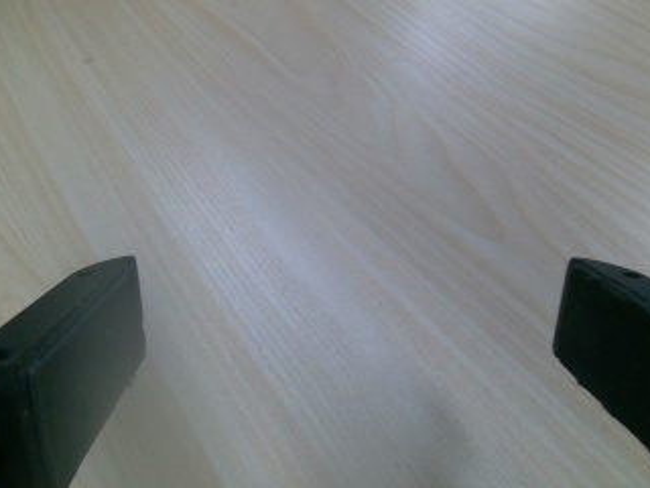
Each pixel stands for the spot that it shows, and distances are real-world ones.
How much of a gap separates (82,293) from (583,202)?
0.185 meters

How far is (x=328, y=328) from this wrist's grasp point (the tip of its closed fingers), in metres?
0.048

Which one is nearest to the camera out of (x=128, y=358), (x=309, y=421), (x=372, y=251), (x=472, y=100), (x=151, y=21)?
(x=128, y=358)

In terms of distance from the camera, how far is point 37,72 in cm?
22.2

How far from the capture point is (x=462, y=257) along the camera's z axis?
17.0cm

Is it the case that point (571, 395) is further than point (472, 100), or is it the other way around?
point (472, 100)

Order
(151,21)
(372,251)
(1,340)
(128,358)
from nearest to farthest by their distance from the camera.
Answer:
1. (1,340)
2. (128,358)
3. (372,251)
4. (151,21)

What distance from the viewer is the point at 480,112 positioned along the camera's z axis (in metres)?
0.209

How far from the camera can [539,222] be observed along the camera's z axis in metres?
0.178

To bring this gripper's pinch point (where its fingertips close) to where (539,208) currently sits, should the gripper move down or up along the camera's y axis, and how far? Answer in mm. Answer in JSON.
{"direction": "up", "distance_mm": 21}

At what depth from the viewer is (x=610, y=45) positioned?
0.235 meters

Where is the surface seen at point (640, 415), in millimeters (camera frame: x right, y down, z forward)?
(53, 29, 76)

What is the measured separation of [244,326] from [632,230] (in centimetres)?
15.5

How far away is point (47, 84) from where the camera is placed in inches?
8.54

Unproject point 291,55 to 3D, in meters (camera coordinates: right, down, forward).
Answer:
(-0.018, -0.098, 0.229)

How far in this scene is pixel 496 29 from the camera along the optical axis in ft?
0.795

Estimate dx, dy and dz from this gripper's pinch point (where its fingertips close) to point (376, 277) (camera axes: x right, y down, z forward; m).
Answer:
(0.015, 0.006, 0.053)

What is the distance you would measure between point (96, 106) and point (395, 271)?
0.534ft

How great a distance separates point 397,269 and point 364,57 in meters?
0.123

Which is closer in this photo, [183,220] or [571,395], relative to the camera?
[571,395]

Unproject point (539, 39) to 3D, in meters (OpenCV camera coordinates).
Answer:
(0.114, -0.109, 0.238)

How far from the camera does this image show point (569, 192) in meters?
0.186

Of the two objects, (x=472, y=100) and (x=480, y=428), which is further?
(x=472, y=100)

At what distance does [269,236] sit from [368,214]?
41mm

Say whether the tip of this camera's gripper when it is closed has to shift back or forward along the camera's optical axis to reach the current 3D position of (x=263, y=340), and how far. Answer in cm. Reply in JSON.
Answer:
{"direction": "forward", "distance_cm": 3.9}

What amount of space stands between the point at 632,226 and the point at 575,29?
0.128m

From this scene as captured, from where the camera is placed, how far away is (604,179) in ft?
0.623
